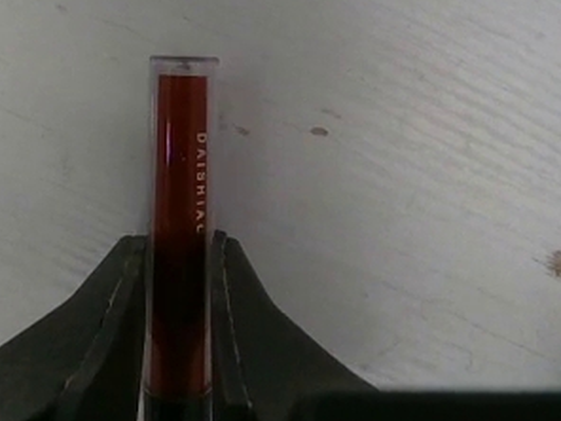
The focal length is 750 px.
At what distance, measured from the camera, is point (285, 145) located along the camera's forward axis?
149 millimetres

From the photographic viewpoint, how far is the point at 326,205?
0.496ft

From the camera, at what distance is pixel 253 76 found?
14.6 cm

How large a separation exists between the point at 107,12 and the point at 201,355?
0.069 m

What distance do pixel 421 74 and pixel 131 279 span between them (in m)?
0.069

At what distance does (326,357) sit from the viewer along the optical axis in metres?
0.089

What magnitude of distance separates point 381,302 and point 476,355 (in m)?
0.022

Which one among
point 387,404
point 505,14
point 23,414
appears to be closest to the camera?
point 387,404

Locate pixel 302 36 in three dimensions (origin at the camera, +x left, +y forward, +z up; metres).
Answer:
(-0.004, 0.144, 0.034)

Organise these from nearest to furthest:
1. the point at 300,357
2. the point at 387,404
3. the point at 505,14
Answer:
1. the point at 387,404
2. the point at 300,357
3. the point at 505,14

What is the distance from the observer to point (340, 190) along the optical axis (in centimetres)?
15.1

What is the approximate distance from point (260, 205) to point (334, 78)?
0.029 metres

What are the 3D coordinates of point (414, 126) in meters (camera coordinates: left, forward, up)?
(-0.026, 0.148, 0.017)

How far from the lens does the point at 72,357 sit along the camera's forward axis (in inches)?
3.33

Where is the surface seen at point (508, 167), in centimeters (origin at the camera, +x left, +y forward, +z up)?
(-4.4, 14.9, 0.9)

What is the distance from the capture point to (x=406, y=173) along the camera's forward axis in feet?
0.491

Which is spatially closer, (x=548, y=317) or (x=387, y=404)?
(x=387, y=404)

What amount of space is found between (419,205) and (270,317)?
60 millimetres

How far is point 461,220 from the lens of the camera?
152 mm

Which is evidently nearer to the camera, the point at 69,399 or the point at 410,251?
the point at 69,399

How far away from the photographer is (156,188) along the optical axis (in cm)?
13.6

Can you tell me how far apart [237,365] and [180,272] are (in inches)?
2.13

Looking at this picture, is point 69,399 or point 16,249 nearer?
point 69,399
